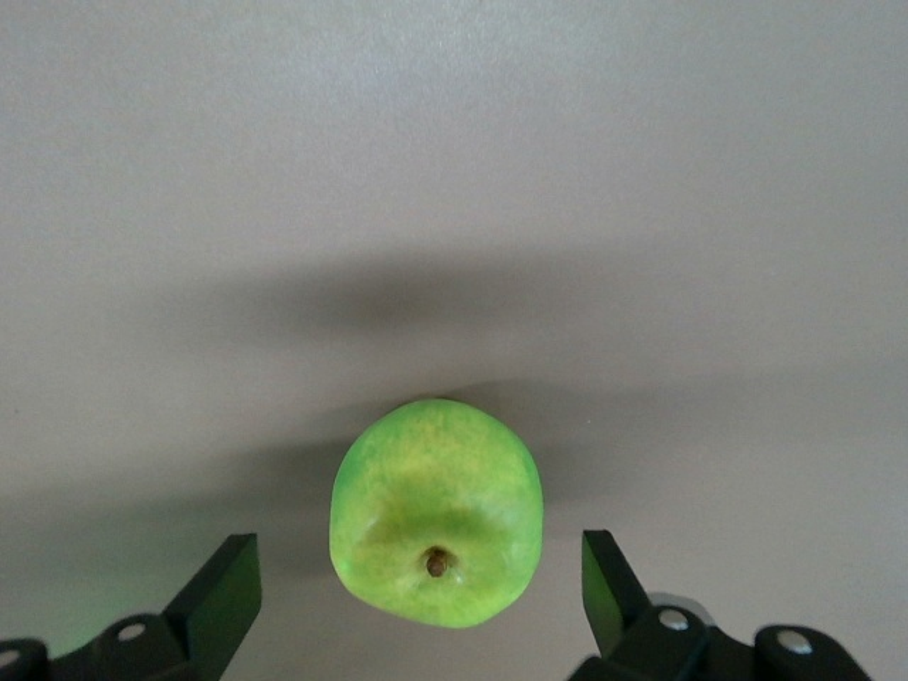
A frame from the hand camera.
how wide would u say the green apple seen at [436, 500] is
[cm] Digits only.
7.4

